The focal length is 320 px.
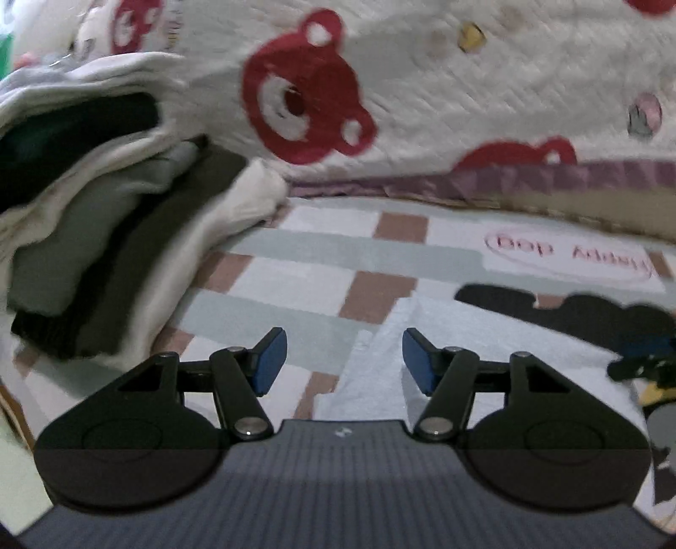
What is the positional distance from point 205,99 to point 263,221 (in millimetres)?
273

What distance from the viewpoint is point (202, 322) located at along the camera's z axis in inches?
12.35

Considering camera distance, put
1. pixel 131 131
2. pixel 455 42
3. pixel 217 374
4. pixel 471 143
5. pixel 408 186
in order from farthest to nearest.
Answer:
pixel 408 186 > pixel 471 143 > pixel 455 42 > pixel 131 131 > pixel 217 374

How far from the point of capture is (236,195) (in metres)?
0.413

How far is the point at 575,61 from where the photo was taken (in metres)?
0.262

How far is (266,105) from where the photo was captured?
0.464 m

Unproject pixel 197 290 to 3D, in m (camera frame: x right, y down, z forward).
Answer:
(-0.175, 0.038, 0.354)

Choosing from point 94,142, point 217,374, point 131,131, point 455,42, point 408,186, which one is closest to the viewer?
point 217,374

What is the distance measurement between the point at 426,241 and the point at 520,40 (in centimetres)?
30.3

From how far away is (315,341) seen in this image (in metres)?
0.285

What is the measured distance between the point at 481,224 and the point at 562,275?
135mm

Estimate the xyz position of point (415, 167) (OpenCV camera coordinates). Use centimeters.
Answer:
(11.0, -13.7, 45.0)

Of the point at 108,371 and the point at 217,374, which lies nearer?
the point at 217,374

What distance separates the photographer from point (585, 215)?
386mm

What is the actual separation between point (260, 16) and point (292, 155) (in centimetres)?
25.0

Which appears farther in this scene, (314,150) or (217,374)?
(314,150)

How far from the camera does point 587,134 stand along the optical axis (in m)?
0.314

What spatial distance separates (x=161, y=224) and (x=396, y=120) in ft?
1.107

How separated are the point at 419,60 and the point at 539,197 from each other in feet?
0.874

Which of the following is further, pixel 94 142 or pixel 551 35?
pixel 551 35

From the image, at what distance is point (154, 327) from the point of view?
275 mm

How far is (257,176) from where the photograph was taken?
0.435 m

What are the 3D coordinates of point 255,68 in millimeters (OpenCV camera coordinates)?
(-138, -304, 424)
